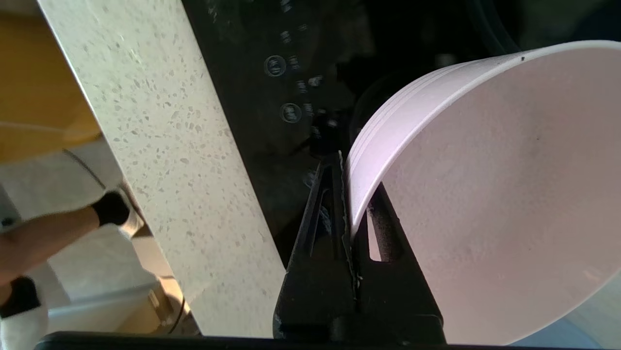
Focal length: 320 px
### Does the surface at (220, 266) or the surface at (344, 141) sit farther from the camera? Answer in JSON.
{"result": "surface at (220, 266)"}

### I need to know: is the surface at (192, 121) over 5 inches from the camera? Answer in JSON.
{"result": true}

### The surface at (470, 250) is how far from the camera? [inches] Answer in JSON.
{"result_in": 7.7}

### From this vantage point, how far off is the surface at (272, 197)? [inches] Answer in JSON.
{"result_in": 9.5}

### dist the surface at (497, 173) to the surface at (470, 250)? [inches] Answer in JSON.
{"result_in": 2.0}

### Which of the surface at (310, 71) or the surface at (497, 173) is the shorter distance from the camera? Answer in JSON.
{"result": "surface at (497, 173)"}

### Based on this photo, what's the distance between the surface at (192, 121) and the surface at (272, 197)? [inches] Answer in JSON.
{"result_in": 3.3}

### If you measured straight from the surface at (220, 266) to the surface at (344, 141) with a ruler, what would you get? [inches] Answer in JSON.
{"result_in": 5.8}

